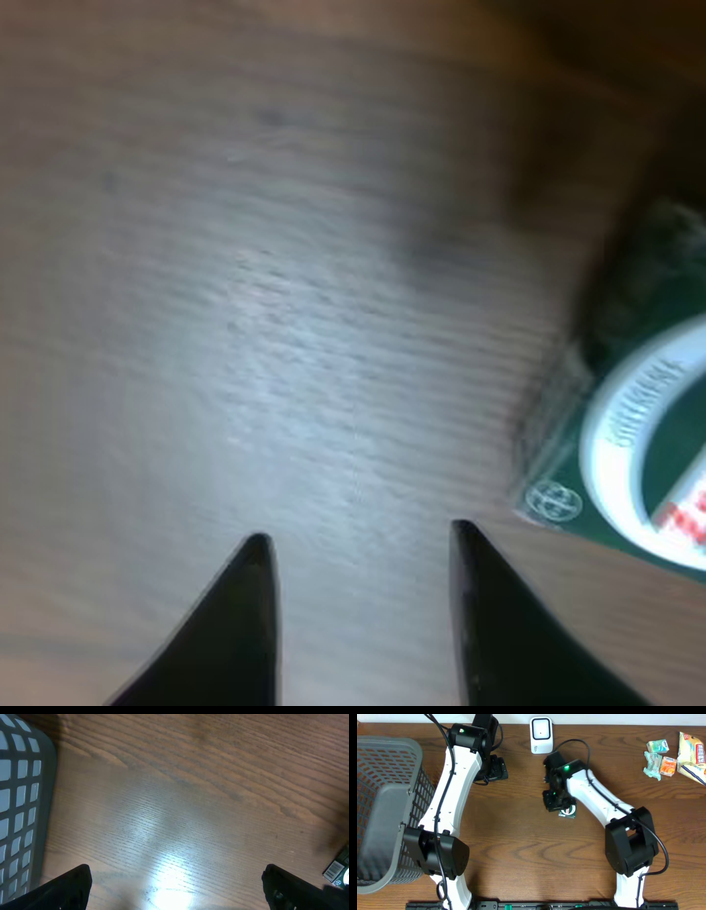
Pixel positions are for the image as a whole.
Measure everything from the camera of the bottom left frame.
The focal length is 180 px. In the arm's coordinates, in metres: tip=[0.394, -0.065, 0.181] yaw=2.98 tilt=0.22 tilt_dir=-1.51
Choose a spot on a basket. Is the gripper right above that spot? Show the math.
Basket: pixel (16, 795)
Where the gripper would land: (181, 804)
Gap right in the image ≈ -0.194 m
Gap up in the image ≈ 0.024 m
Image right, in the arm's axes = (cos(yaw), sin(yaw)) = (cos(2.98), sin(2.98)) = (-0.987, 0.161)
Image up, in the arm's axes = (-sin(yaw), cos(yaw)) = (-0.161, -0.987)
Move = gap right × image right + gap up × image up = -0.194 × (-0.987, 0.161) + 0.024 × (-0.161, -0.987) = (0.188, -0.055) m
Goal = tip + move = (0.394, -0.065) + (0.188, -0.055) = (0.582, -0.120) m
Distance to move = √(0.188² + (-0.055)²) = 0.196 m
Lined up (within 0.02 m)? 0.196 ≥ 0.02, so no
